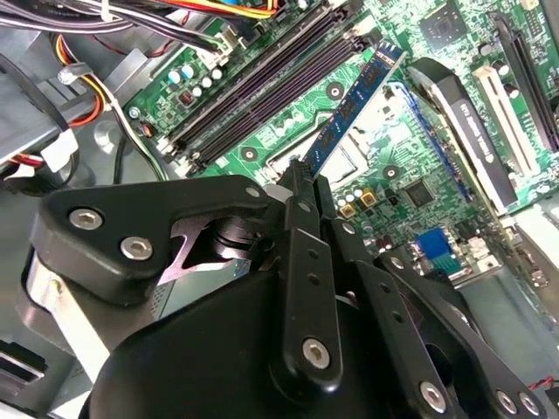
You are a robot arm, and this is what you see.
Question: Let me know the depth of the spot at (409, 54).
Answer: The spot at (409, 54) sits about 21.2 centimetres away.

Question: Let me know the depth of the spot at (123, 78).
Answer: The spot at (123, 78) sits about 23.5 centimetres away.

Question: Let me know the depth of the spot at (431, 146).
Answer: The spot at (431, 146) sits about 24.5 centimetres away.

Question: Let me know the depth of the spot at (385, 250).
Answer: The spot at (385, 250) sits about 29.6 centimetres away.

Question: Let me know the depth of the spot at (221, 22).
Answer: The spot at (221, 22) sits about 20.4 centimetres away.

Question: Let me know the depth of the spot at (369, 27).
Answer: The spot at (369, 27) sits about 18.9 centimetres away.

